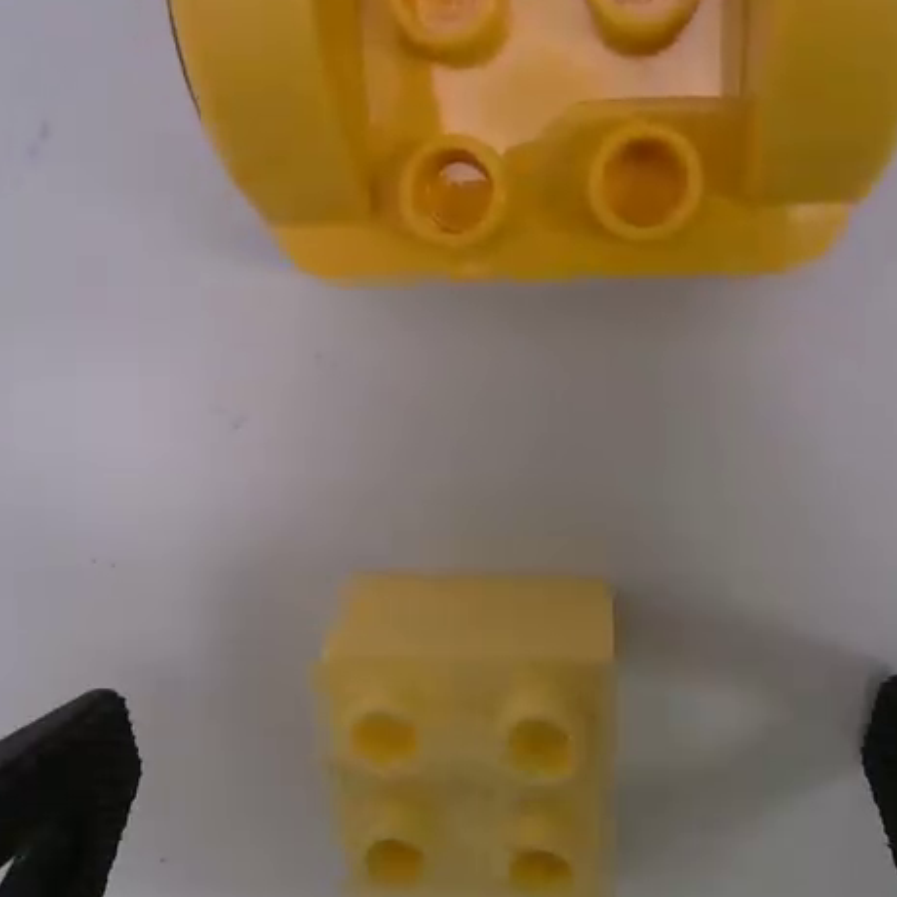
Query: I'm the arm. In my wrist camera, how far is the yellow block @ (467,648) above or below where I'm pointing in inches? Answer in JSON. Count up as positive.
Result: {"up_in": 0.7}
